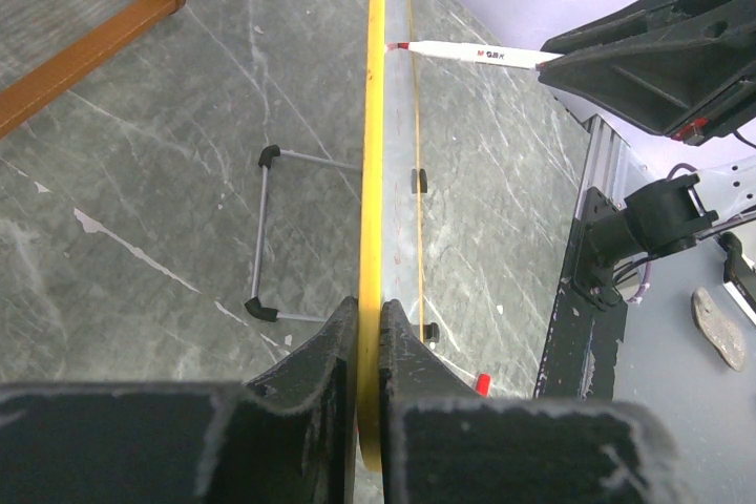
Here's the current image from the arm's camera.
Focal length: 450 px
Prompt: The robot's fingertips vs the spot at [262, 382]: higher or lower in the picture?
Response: The robot's fingertips are higher in the picture.

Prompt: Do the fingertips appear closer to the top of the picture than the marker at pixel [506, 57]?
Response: No.

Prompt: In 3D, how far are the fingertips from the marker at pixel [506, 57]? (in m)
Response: It's 0.173 meters.

